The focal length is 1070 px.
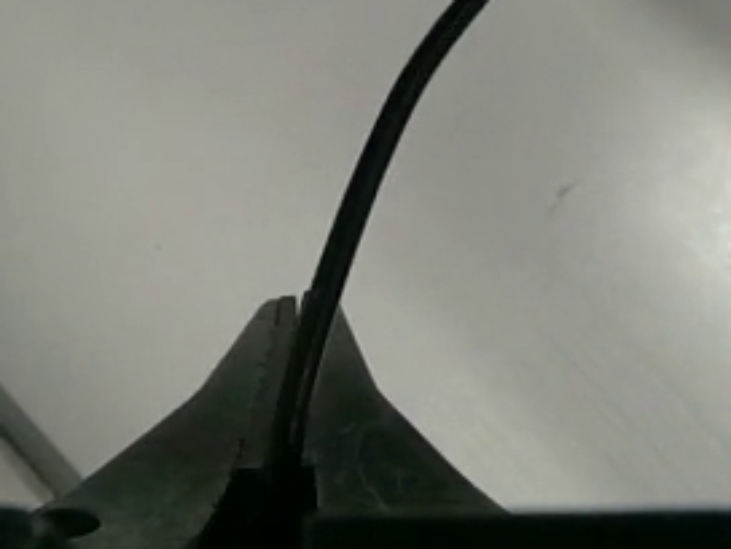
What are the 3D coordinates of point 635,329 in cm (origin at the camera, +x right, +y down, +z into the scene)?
(9.2, 1.8, 36.9)

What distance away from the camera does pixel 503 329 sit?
0.370 m

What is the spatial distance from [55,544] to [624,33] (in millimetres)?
362

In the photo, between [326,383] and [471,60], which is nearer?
[326,383]

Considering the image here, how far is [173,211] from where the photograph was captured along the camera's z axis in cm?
37.6

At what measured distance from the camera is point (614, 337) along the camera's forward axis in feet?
1.210

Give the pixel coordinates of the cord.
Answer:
(388, 108)

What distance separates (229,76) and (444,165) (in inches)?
3.28

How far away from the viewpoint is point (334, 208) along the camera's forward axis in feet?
1.227

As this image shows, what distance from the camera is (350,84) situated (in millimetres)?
375

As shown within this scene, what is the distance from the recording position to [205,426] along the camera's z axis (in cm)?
9.8

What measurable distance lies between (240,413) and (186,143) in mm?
287

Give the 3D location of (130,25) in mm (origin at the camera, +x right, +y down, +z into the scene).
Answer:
(-86, -91, 379)

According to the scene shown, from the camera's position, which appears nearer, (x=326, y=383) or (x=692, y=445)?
(x=326, y=383)

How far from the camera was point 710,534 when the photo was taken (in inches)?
1.35

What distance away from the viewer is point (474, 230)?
372mm

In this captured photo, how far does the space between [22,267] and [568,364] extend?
195 millimetres
